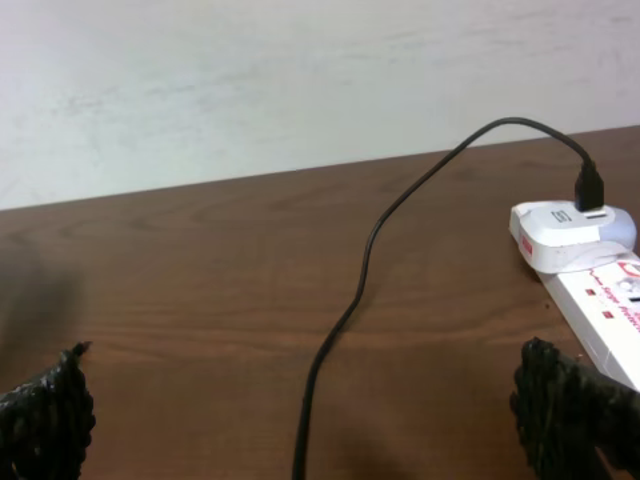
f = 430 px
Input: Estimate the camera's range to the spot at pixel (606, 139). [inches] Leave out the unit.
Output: 21.4
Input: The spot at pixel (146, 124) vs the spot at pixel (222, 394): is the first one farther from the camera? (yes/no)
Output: yes
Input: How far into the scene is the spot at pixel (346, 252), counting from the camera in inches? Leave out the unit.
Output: 17.0
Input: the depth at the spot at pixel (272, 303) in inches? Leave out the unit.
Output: 15.1
